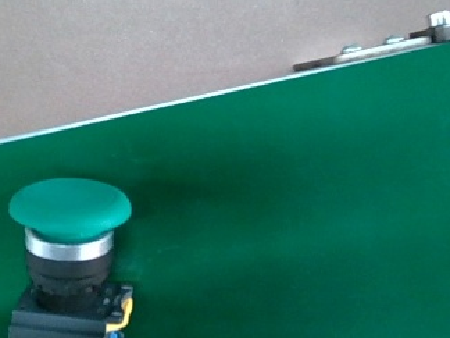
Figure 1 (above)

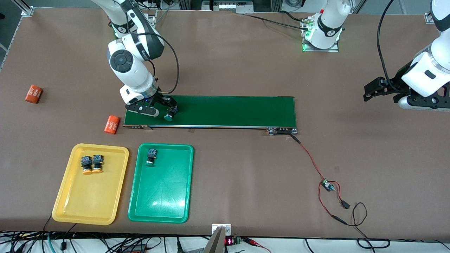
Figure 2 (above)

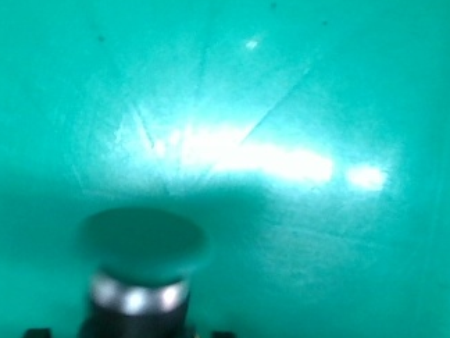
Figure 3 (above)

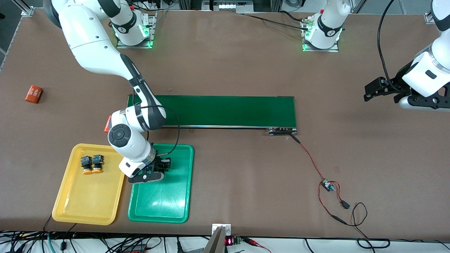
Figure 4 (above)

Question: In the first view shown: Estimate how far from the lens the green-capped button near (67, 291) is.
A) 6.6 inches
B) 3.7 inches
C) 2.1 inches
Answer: A) 6.6 inches

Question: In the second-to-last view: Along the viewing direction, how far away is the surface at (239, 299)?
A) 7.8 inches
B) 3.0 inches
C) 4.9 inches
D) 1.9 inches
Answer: A) 7.8 inches

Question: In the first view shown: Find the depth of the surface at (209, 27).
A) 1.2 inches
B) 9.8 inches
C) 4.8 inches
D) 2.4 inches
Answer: B) 9.8 inches

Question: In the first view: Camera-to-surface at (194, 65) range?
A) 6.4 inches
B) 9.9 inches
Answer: B) 9.9 inches

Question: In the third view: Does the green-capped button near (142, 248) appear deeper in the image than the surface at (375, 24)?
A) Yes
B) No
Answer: B) No

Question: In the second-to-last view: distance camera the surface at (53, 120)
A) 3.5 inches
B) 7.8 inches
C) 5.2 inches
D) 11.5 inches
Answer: B) 7.8 inches

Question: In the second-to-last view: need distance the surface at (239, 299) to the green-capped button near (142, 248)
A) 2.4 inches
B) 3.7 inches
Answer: A) 2.4 inches

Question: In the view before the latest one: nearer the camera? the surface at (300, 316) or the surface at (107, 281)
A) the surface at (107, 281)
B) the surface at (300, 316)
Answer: A) the surface at (107, 281)

